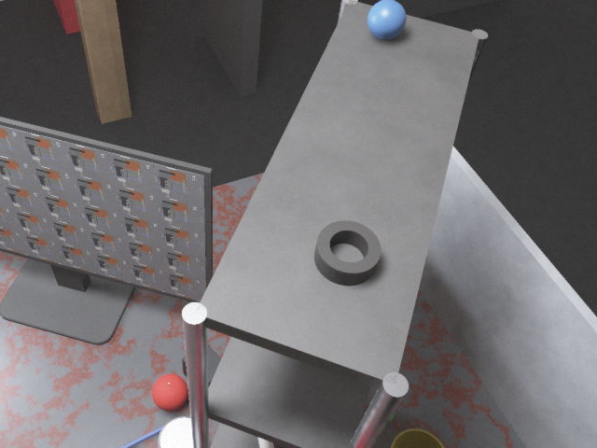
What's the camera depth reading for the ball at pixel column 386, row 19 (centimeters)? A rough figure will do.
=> 68 centimeters.
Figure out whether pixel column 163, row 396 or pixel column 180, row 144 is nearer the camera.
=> Pixel column 163, row 396.
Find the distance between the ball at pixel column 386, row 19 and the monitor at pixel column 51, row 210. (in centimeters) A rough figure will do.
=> 58 centimeters.
